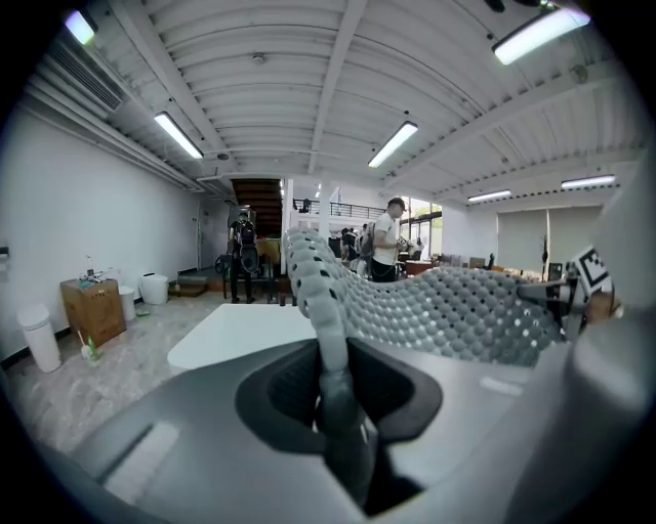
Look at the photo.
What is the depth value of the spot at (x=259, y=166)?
Around 277.8 centimeters
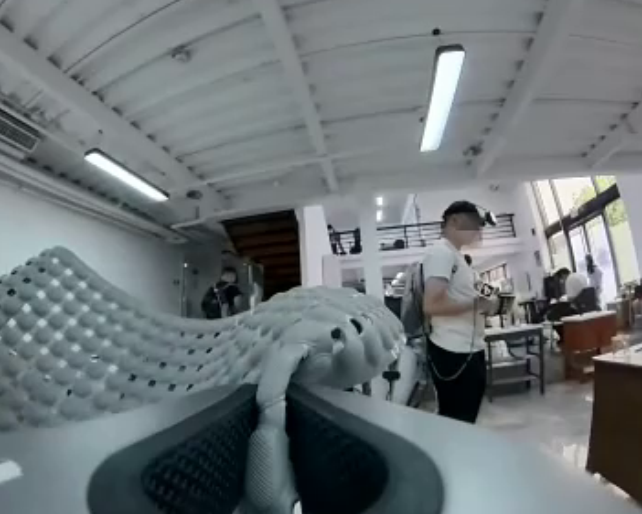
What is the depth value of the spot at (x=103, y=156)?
Around 187.5 centimeters
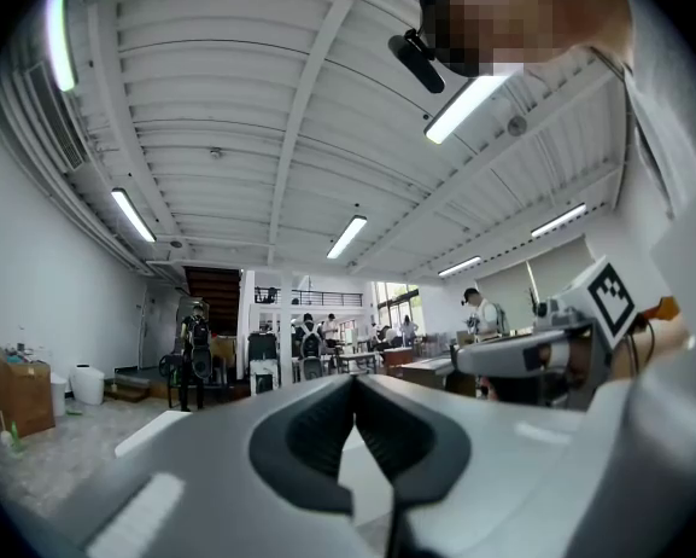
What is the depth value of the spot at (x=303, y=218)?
Around 256.4 centimeters
